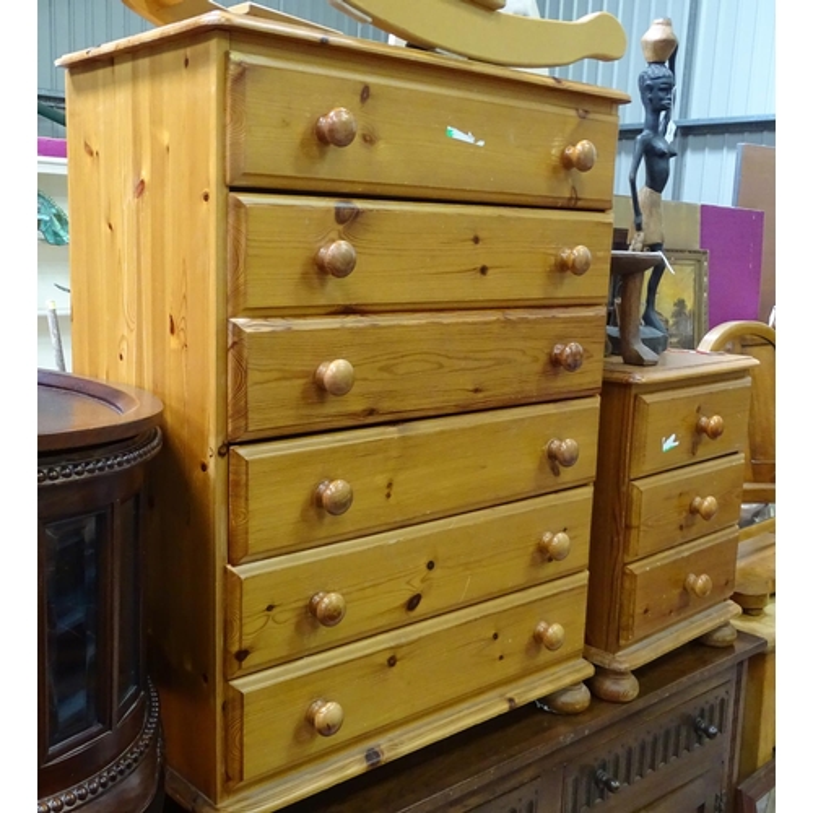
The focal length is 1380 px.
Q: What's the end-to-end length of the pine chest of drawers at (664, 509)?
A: About 0.59 metres
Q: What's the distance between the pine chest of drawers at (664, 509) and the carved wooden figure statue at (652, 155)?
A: About 0.61 metres
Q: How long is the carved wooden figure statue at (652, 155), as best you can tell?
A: About 0.53 metres
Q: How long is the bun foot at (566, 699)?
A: About 0.09 metres
